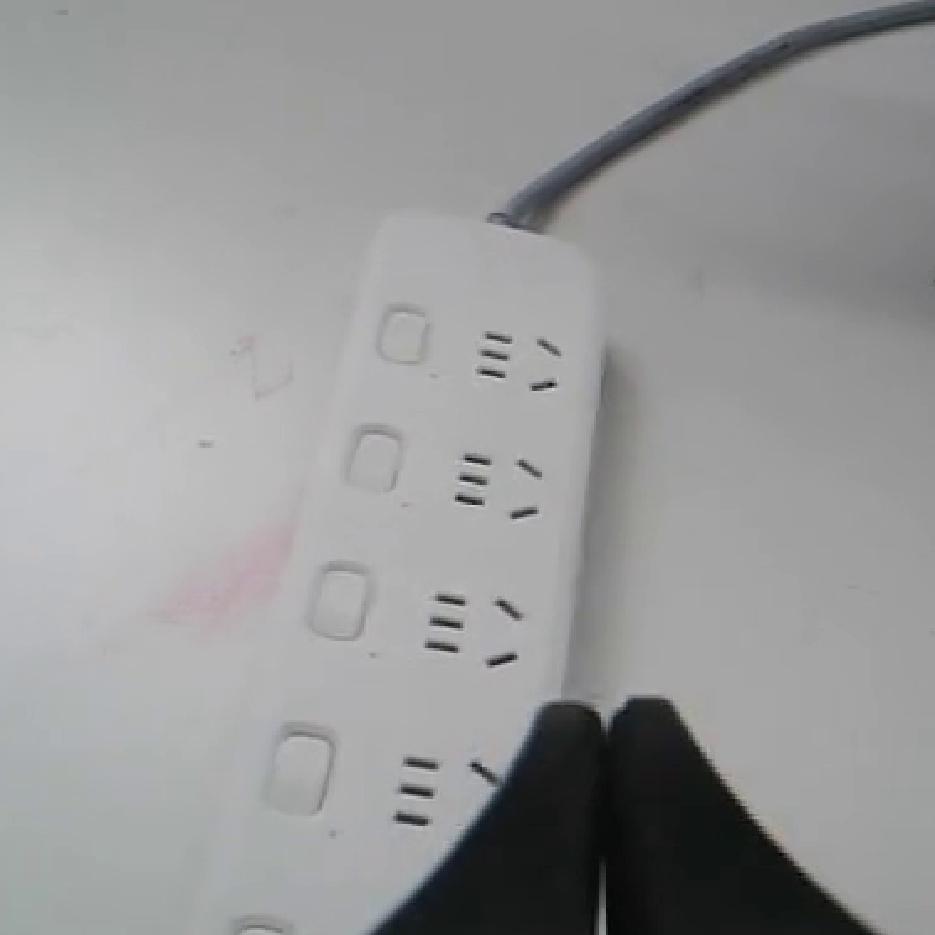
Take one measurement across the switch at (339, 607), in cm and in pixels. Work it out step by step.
Physical size ≈ 1.7 cm
Opposite edges: (333, 636), (349, 566)
Apparent size = √((349 - 333)² + (636 - 566)²) = 72 px
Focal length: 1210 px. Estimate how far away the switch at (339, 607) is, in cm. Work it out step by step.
Distance from the camera = focal length × physical size / apparent size = 1210 × 1.7 / 72 = 28.6 cm
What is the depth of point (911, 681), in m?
0.34
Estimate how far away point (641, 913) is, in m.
0.09
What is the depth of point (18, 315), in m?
0.34
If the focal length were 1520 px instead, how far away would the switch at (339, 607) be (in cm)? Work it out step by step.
Distance from the camera = focal length × physical size / apparent size = 1520 × 1.7 / 72 = 35.9 cm
